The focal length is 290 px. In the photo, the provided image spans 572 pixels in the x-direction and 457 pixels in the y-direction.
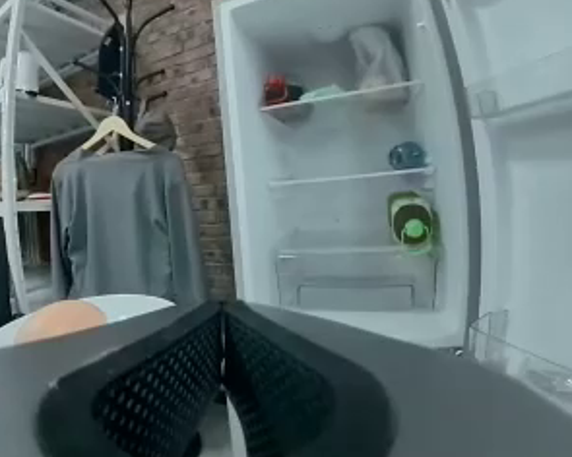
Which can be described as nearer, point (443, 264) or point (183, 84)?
point (443, 264)

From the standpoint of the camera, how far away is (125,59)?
749 millimetres

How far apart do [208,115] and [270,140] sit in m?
0.549

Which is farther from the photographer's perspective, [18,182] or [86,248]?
[18,182]

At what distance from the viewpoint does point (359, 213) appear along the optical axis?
3.197ft

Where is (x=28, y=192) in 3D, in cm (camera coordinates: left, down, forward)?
(106.8, -10.4, 93.7)

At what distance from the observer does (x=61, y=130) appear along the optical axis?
4.496 ft

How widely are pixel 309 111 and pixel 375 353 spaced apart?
91.6cm

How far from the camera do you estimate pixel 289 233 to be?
943 millimetres

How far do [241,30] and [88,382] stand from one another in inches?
29.96

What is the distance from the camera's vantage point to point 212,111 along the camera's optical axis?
3.853 feet

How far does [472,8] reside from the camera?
33.2 cm

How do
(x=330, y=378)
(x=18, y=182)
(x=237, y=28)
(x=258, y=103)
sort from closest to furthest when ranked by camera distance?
(x=330, y=378)
(x=237, y=28)
(x=258, y=103)
(x=18, y=182)

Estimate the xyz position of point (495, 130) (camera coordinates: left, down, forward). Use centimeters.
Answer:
(-29.7, -12.1, 36.6)

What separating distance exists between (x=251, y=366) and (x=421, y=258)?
2.079 feet

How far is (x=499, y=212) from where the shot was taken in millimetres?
386

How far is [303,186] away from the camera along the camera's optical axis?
1.004 meters
